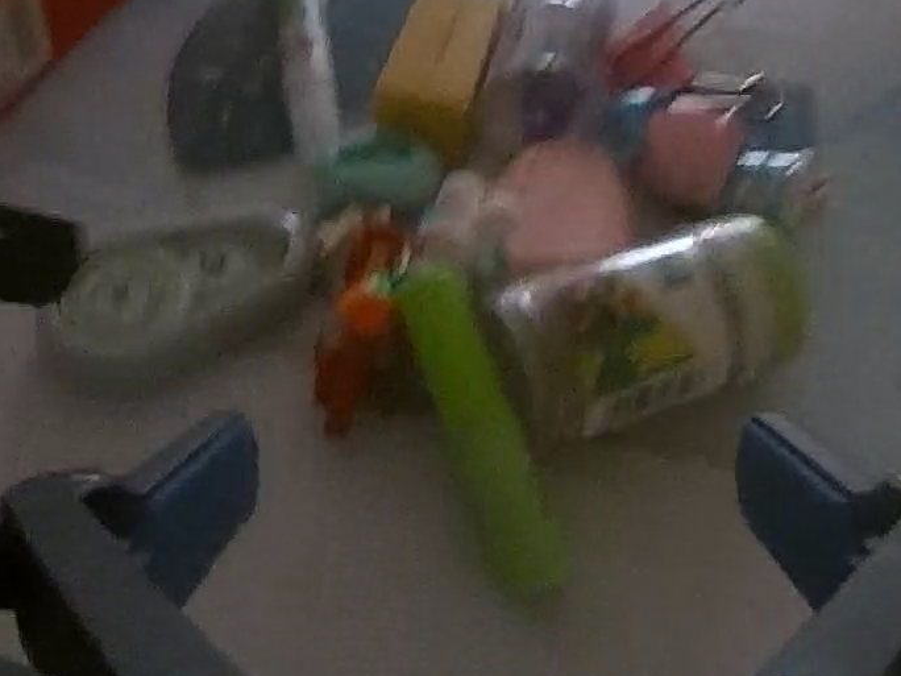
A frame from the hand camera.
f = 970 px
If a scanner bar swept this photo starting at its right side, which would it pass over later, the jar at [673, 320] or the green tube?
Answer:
The green tube
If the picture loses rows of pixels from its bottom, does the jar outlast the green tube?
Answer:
Yes
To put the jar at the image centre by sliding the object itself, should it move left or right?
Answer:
Left
